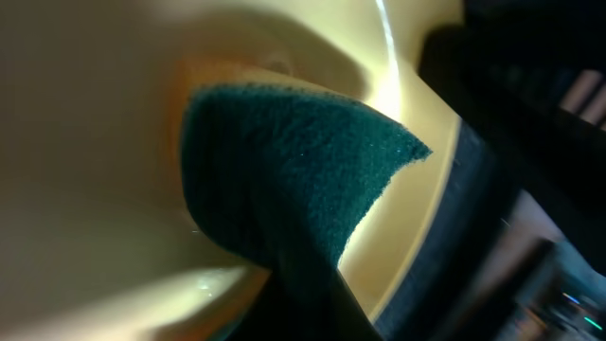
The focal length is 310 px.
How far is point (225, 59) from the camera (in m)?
0.09
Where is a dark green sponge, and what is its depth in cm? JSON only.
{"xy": [294, 152], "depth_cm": 8.6}
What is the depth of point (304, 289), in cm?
7.6
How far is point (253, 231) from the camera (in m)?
0.09
